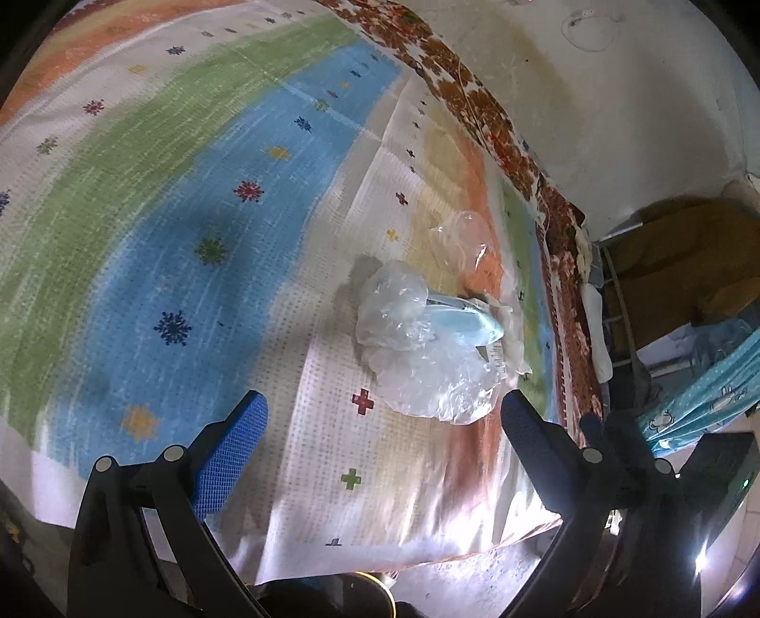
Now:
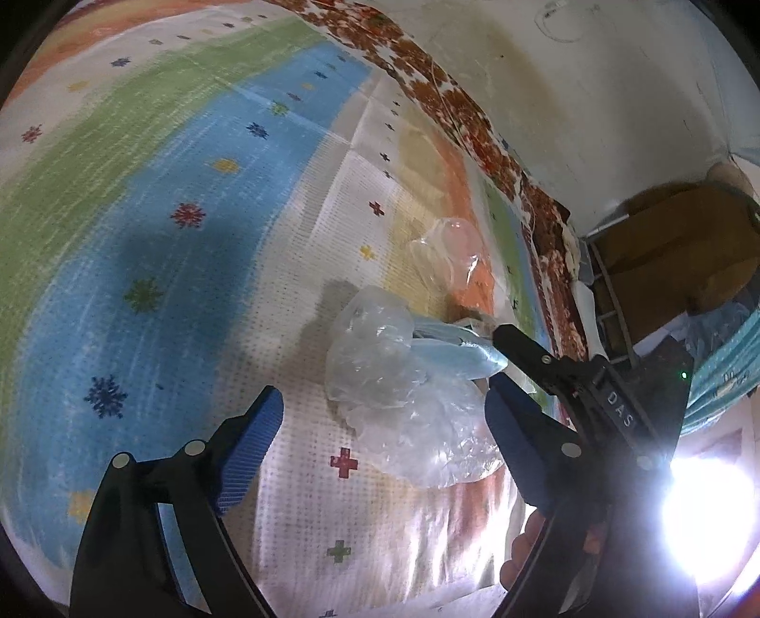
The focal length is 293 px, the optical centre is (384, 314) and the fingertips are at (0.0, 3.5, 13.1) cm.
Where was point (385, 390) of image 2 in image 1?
[402, 335]
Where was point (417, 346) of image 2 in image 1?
[430, 310]
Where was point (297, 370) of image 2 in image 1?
[331, 321]
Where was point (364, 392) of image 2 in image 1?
[386, 339]
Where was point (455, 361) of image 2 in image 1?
[460, 326]
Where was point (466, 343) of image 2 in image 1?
[468, 309]
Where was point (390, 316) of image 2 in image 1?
[410, 282]
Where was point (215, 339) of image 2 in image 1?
[269, 290]
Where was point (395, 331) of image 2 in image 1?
[414, 293]
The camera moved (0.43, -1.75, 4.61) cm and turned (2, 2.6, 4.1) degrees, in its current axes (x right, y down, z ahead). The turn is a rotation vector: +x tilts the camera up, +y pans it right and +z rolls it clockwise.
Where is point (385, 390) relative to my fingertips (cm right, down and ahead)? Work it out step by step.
In image 1: (402, 335)
Lens distortion: small
Without the rotation = (402, 335) rotated by (-2, -2.6, -4.1) degrees = (391, 344)
Disparity in y = 344 − 390 = -46 px
Pixels from centre = 344 − 314 = 30 px
Depth = (focal length × move down − pixels from centre × move ahead) ÷ disparity = (293 × (-1.75) − 30 × 4.61) ÷ (-46) = (-512.75 − 138.3) ÷ (-46) = -651.05 ÷ (-46) = 14.2 cm
Right of the camera = (x − centre x) × depth ÷ focal length = (385 − 384) × 14.2 ÷ 293 = 0.0 cm
Down from the camera = (y − centre y) × depth ÷ focal length = (390 − 314) × 14.2 ÷ 293 = 3.7 cm
Offset = (right, down, depth) − fingertips = (0.0, 3.7, 14.2) − (0.0, 3.5, 13.1) = (0.0, 0.2, 1.1) cm
Between the fingers? maybe
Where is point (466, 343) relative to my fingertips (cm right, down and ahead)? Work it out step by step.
In image 1: (468, 309)
Lens distortion: small
Without the rotation = (468, 309) rotated by (-2, -2.6, -4.1) degrees = (454, 314)
Disparity in y = 314 − 343 = -29 px
Pixels from centre = 314 − 314 = 0 px
Depth = (focal length × move down − pixels from centre × move ahead) ÷ disparity = (293 × (-1.75) − 0 × 4.61) ÷ (-29) = (-512.75 − 0) ÷ (-29) = -512.75 ÷ (-29) = 17.7 cm
Right of the camera ≈ 5.1 cm
Down from the camera ≈ 1.8 cm
Offset = (right, down, depth) − fingertips = (5.1, 1.8, 17.7) − (0.0, 3.5, 13.1) = (5.1, -1.7, 4.6) cm
Between the fingers? no
